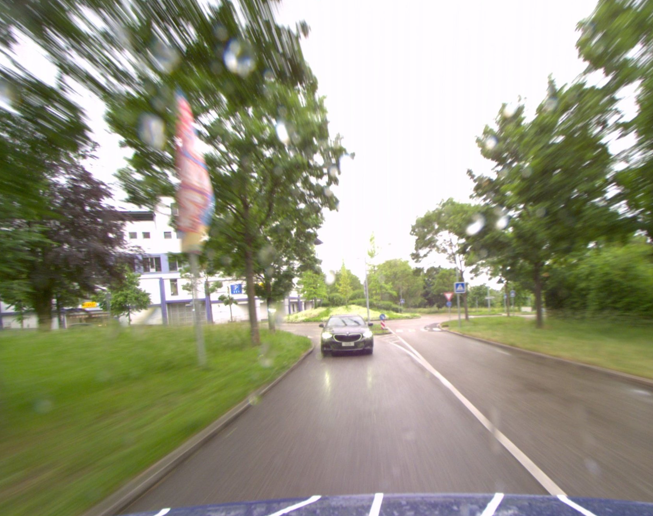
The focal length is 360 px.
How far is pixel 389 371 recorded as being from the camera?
353 inches

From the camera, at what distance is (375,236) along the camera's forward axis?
53756 mm

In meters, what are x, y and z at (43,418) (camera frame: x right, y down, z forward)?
(-3.96, 2.31, 5.45)

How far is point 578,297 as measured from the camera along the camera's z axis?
22941mm

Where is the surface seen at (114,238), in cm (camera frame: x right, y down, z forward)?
(-1678, -129, 3254)

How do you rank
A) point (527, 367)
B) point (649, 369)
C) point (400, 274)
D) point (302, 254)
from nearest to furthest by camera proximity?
point (649, 369) < point (527, 367) < point (302, 254) < point (400, 274)

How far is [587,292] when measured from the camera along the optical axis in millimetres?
21520

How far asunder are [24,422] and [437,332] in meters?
22.8

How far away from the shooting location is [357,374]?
8956mm

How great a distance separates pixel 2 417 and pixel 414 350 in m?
11.7

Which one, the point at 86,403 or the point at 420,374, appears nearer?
the point at 86,403

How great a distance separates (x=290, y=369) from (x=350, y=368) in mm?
1763

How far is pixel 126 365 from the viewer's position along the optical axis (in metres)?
8.39

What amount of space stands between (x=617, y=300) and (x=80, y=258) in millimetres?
34529

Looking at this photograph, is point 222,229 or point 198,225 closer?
point 198,225

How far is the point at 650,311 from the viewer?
1626 cm

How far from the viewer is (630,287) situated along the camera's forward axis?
58.6 ft

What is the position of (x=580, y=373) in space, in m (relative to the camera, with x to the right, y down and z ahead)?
(5.92, 2.60, 7.20)

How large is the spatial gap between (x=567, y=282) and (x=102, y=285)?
31.4 metres

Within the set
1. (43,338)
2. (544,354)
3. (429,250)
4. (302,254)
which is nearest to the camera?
(544,354)

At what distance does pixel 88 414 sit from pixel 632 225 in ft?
40.7

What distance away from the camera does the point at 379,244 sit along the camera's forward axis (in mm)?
53744

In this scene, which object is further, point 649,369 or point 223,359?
point 223,359
